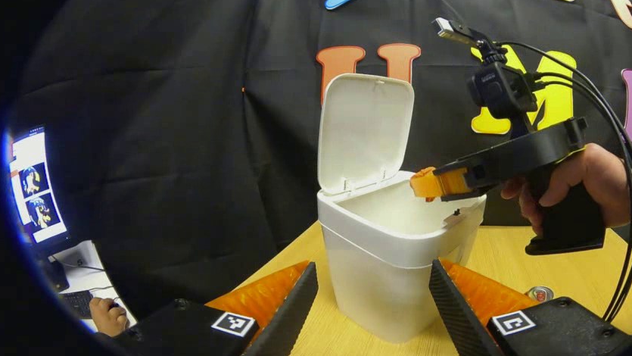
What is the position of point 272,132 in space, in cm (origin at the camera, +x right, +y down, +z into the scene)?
(-15.0, -16.5, 78.6)

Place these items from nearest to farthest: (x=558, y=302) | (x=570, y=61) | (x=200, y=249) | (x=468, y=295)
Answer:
(x=558, y=302)
(x=468, y=295)
(x=570, y=61)
(x=200, y=249)

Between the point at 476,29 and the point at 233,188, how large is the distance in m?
0.94

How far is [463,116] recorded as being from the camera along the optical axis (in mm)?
527

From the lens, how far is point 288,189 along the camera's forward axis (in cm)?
83.8

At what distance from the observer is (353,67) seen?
0.63m

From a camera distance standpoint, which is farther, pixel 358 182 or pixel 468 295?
pixel 358 182

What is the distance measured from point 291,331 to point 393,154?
1.187 ft

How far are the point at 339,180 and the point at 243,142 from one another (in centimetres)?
55.9

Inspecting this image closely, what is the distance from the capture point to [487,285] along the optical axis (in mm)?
87

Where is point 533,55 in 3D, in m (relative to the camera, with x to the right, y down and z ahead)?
(0.564, -0.387, 0.372)

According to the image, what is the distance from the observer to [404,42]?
1.792 feet

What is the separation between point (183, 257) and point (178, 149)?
0.40 metres

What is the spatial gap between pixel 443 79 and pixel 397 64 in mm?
136

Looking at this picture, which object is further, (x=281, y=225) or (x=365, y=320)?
(x=281, y=225)

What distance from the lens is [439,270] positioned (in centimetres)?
11.5

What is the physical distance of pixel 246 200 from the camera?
0.84 meters

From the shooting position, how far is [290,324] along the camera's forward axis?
0.319 ft

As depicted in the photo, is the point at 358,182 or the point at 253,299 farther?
the point at 358,182

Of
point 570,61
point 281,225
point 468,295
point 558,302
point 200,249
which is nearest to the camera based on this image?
point 558,302

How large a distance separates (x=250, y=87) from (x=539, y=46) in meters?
0.92

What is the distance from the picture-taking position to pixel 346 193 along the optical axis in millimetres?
356

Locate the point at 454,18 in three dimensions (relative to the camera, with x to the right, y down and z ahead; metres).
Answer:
(0.353, -0.518, 0.458)
